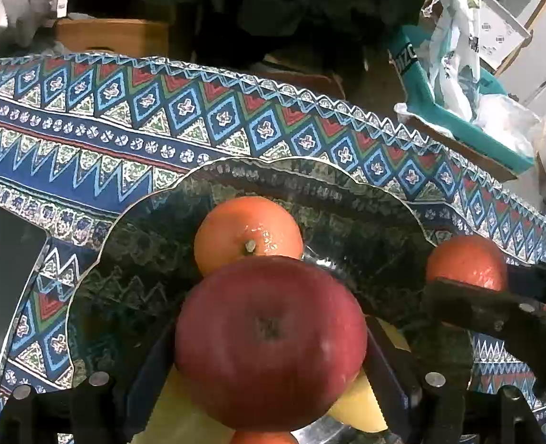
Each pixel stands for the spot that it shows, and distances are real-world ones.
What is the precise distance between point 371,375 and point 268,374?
42 mm

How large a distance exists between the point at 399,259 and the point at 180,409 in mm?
173

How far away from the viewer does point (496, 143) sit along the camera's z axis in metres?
0.397

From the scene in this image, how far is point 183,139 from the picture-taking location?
0.222 meters

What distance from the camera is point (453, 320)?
0.324 ft

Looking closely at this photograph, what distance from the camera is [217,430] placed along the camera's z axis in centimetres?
10.9

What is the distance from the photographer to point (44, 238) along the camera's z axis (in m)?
0.167

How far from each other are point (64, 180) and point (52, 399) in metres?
0.188

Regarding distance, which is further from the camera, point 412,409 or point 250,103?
point 250,103

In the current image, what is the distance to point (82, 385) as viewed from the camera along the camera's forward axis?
61 millimetres

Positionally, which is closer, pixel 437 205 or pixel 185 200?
pixel 185 200

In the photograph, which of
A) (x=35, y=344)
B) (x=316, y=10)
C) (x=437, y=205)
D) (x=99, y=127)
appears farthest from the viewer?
(x=316, y=10)

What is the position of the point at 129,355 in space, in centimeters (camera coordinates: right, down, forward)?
(-4.7, 4.2, 7.9)

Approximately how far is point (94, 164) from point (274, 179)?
14.5 cm

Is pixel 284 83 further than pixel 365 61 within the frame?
No

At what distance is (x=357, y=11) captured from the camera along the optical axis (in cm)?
40.0

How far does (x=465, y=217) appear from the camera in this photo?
245 millimetres

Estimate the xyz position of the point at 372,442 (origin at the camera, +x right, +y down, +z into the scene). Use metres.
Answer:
(0.075, 0.158, 0.159)

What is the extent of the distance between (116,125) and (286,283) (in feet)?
0.678

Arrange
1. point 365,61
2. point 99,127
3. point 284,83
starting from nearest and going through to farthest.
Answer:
point 99,127
point 284,83
point 365,61

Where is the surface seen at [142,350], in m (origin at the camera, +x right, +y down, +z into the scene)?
(-0.042, 0.041, 0.081)

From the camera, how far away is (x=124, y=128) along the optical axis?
0.696 feet

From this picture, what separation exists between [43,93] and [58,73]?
2.6 cm
